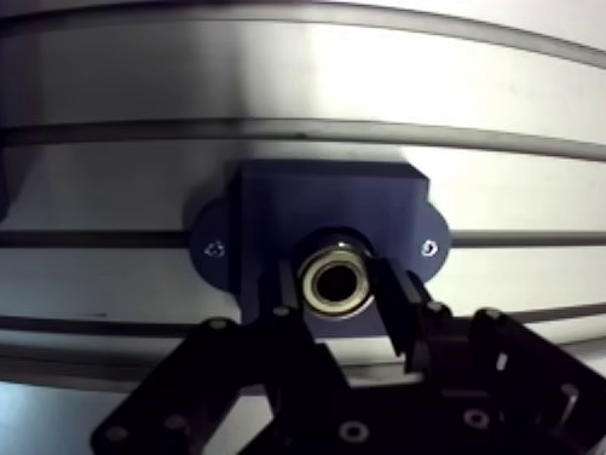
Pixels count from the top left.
The metal bearing at <339, 255> is at a depth of 0.18 m.
Comparing pixel <518, 82> with pixel <463, 297>, the nearer to the camera is pixel <518, 82>.
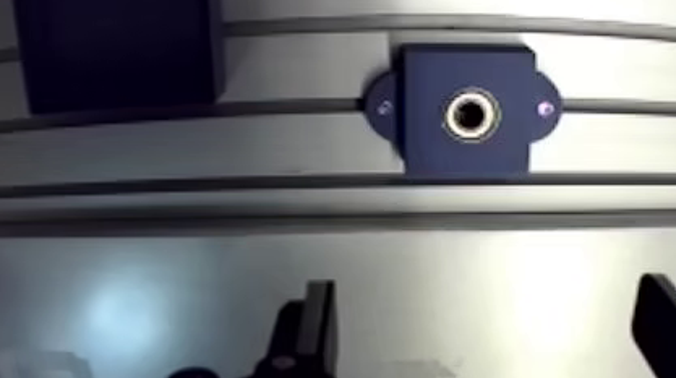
The dark blue housing at <469, 154> is at a depth of 0.36 m.
